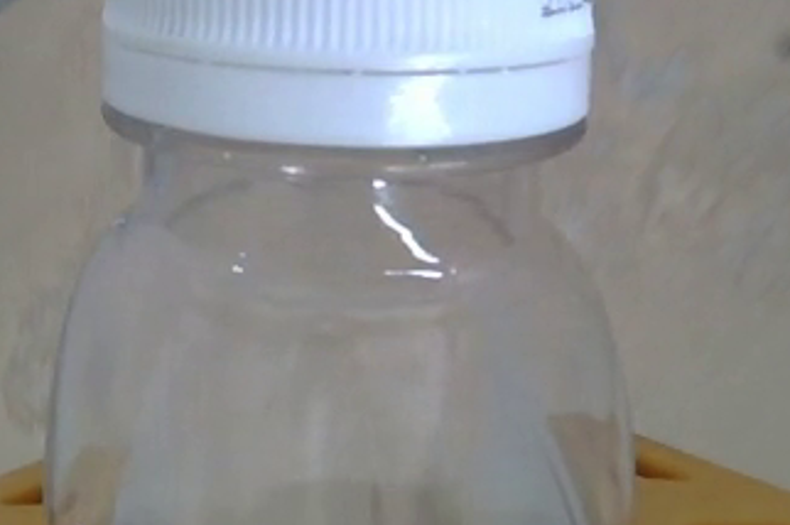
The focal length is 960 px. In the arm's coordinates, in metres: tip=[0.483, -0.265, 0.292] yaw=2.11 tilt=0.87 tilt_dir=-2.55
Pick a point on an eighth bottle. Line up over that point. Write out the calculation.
Eighth bottle: at (344, 332)
Going straight down, the gripper lands at: (329, 477)
Gap right in the picture ≈ 0.003 m
Gap up in the picture ≈ 0.007 m
Picture right, in the arm's axes = (cos(yaw), sin(yaw)) = (cos(2.11), sin(2.11)) = (-0.513, 0.858)
Picture up, in the arm's axes = (-sin(yaw), cos(yaw)) = (-0.858, -0.513)
Move = gap right × picture right + gap up × picture up = 0.003 × (-0.513, 0.858) + 0.007 × (-0.858, -0.513) = (-0.008, -0.001) m
New position = tip + move = (0.483, -0.265) + (-0.008, -0.001) = (0.475, -0.266) m
Length of the move = √((-0.008)² + (-0.001)²) = 0.008 m
Already lined up (within 0.02 m)? 0.008 < 0.02, so yes
